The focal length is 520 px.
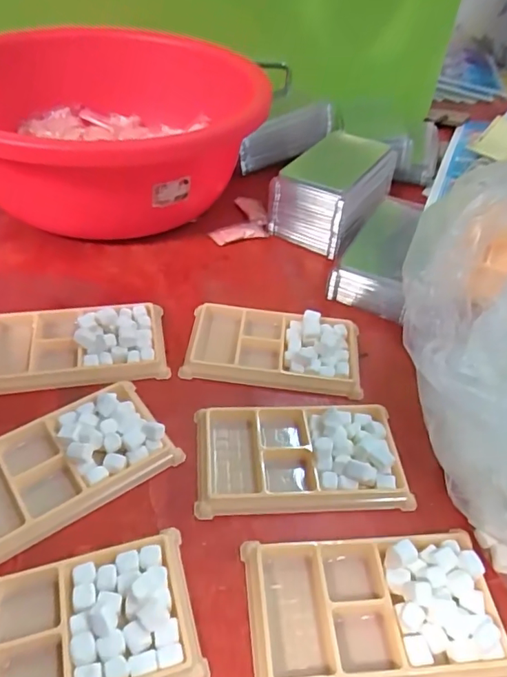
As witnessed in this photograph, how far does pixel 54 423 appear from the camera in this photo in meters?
0.343

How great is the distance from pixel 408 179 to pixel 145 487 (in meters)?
0.444

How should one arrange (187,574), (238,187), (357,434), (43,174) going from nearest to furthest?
(187,574) < (357,434) < (43,174) < (238,187)

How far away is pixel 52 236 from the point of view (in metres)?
0.496

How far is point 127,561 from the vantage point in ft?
0.927

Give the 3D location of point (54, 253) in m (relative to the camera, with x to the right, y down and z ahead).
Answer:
(-0.188, -0.080, 0.487)

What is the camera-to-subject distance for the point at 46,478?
0.324 m

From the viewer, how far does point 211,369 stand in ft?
1.272

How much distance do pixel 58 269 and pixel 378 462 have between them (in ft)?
1.075

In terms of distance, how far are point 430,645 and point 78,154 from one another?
38.1cm

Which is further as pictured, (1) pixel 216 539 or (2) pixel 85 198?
(2) pixel 85 198

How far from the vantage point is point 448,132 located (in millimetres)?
675

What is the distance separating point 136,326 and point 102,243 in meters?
0.133

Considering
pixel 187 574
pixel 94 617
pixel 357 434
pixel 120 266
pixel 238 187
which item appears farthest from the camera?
pixel 238 187

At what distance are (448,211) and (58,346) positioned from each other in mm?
309

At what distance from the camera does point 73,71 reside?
0.574m

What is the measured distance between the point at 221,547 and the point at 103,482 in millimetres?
82

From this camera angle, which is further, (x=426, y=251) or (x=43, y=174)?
(x=43, y=174)

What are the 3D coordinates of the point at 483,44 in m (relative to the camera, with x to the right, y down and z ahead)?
(0.369, -0.472, 0.830)

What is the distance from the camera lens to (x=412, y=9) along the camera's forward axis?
1.674 feet

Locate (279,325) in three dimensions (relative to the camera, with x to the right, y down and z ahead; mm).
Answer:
(21, -11, 426)

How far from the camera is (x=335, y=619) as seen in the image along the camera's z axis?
0.275 metres

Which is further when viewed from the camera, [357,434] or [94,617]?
[357,434]
